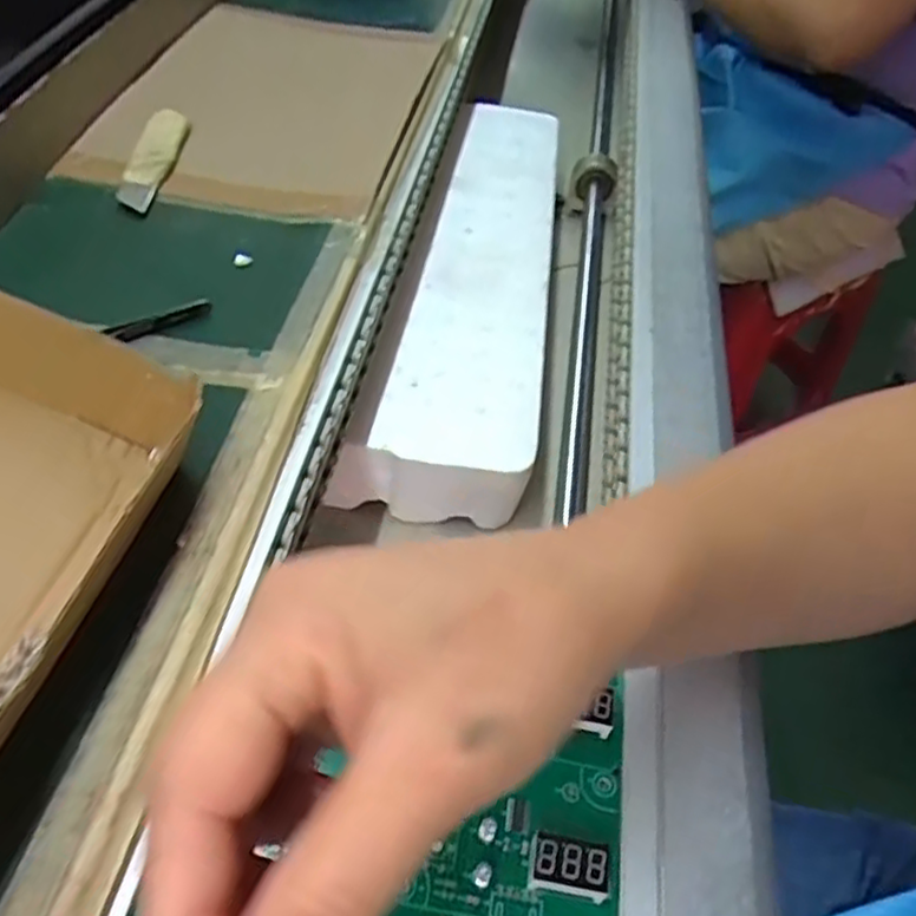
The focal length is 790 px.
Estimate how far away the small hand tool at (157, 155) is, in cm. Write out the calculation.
Edges: (176, 111), (128, 207)
Physical size parallel to the image plane ≈ 6.5 cm
Size in the image = √((176 − 128)² + (207 − 111)²) = 107 px
Distance from the camera = focal length × physical size / size in the image = 790 × 6.5 / 107 = 48.0 cm
